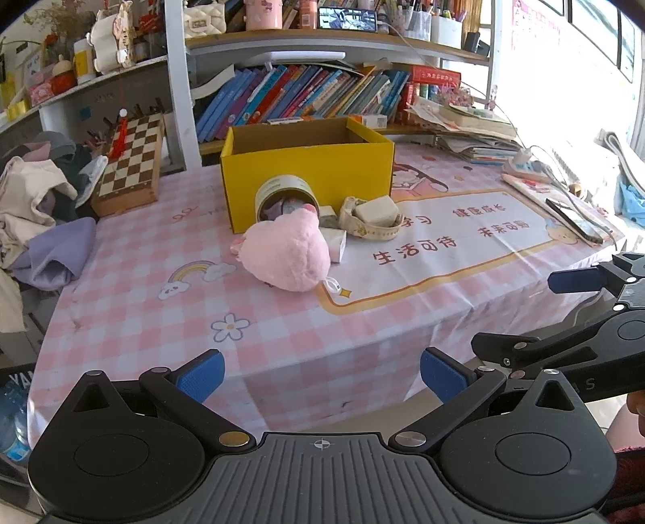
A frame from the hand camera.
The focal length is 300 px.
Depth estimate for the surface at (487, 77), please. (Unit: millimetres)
738 mm
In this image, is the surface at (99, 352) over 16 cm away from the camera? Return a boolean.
true
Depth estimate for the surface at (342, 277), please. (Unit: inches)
13.7 in
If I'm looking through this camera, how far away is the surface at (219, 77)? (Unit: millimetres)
578 mm
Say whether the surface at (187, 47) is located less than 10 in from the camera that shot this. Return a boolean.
false
